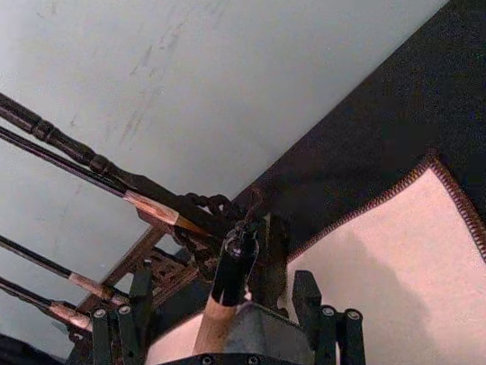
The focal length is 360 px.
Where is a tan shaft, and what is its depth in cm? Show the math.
Location: (218, 316)
Edge pixels: (200, 324), (228, 333)
Apparent size = sqrt((228 - 200)^2 + (333 - 324)^2) = 29 px
True size: about 1.2 cm
Depth = focal length * true size / apparent size = 360 * 1.2 / 29 = 14.9 cm
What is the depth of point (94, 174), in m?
0.229
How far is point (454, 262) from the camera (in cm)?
16.4
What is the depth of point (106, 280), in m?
0.331
